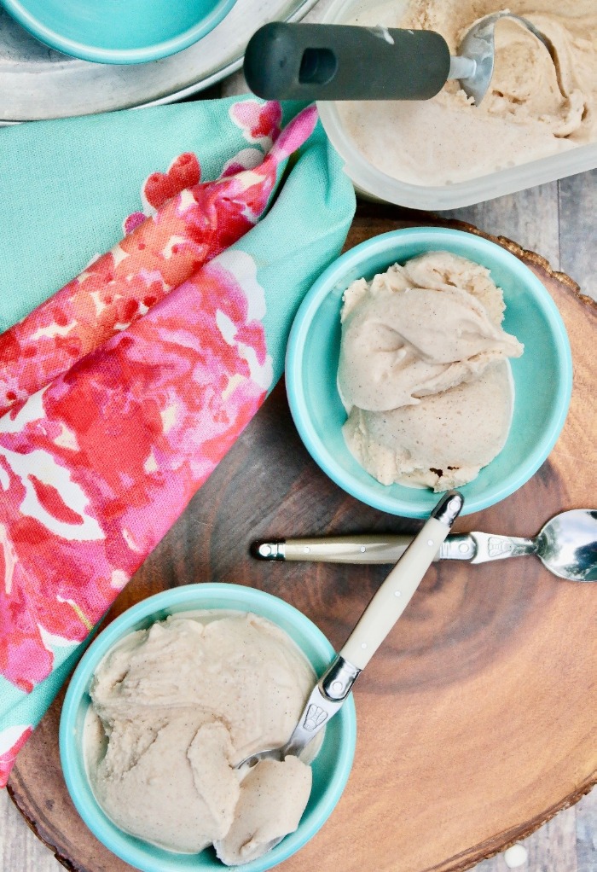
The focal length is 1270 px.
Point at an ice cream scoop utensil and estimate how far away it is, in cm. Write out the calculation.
Location: (369, 62)
Edge pixels: (244, 65), (547, 49)
Span in pixels = √((547 - 244)² + (65 - 49)²) = 303 px
Actual span ≈ 11.2 cm
Distance from the camera = focal length · actual span / span in pixels = 1270 · 11.2 / 303 = 46.9 cm
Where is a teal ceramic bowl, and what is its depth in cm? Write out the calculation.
Location: (526, 369)
Edge pixels: (286, 363), (570, 377)
Span in pixels = √((570 - 286)² + (377 - 363)²) = 284 px
Actual span ≈ 12.3 cm
Distance from the camera = focal length · actual span / span in pixels = 1270 · 12.3 / 284 = 55.0 cm
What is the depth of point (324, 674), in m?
0.535
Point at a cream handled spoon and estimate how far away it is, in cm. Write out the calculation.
Location: (368, 630)
Edge pixels: (281, 758), (460, 493)
Span in pixels = √((460 - 281)² + (758 - 493)²) = 320 px
Actual span ≈ 13.3 cm
Distance from the camera = focal length · actual span / span in pixels = 1270 · 13.3 / 320 = 52.8 cm
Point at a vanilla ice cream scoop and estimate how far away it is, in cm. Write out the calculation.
Location: (200, 734)
Edge pixels: (195, 852), (204, 611)
Span in pixels = √((204 - 195)² + (852 - 611)²) = 241 px
Actual span ≈ 10.0 cm
Distance from the camera = focal length · actual span / span in pixels = 1270 · 10.0 / 241 = 52.7 cm
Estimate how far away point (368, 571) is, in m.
0.573
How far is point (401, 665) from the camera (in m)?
0.575
